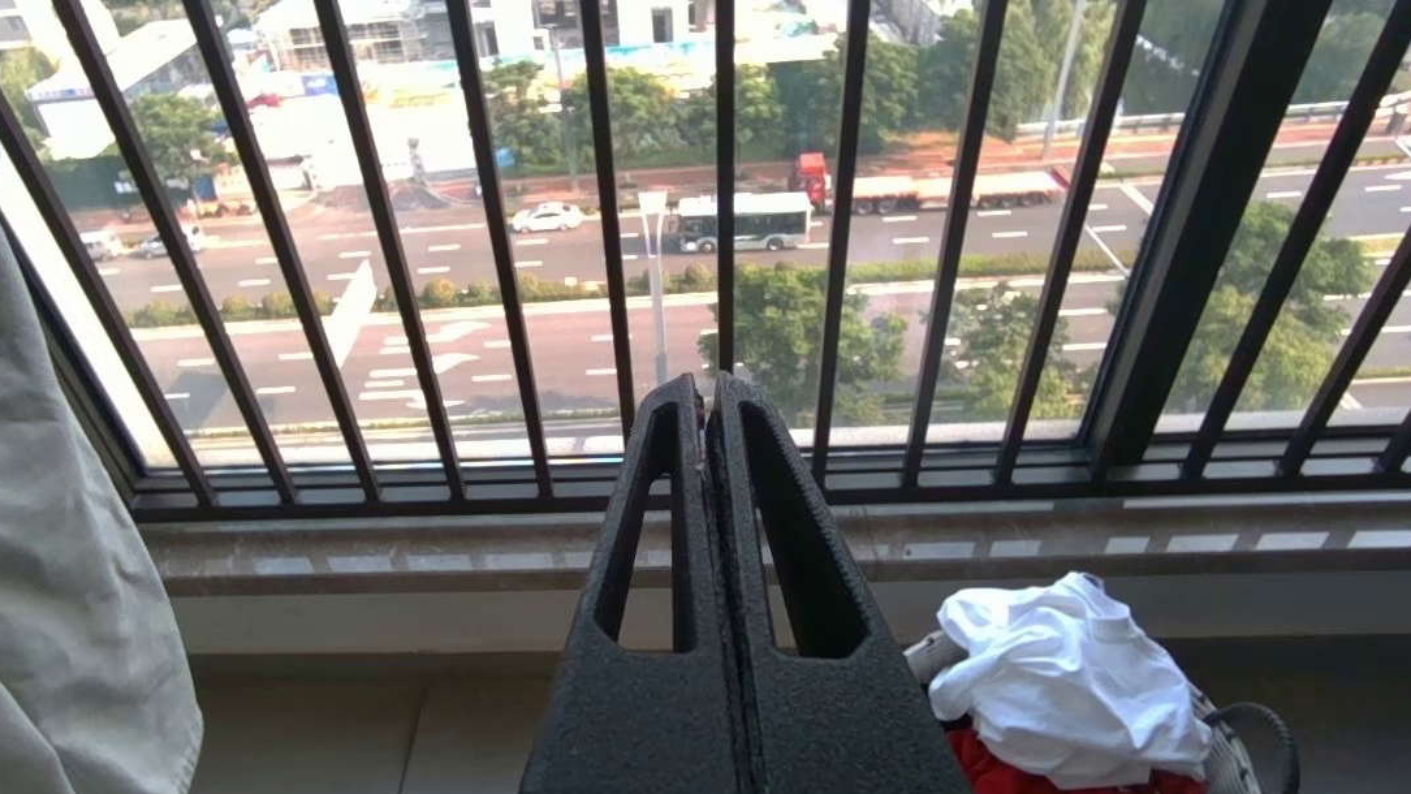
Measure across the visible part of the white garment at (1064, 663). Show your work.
Actual size ≈ 21.9 cm
Edges: (1058, 580), (1075, 788)
Apparent size = sqrt((1075 - 1058)^2 + (788 - 580)^2) = 209 px
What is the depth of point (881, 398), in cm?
112.0
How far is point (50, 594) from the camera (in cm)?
62.7
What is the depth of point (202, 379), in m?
1.133
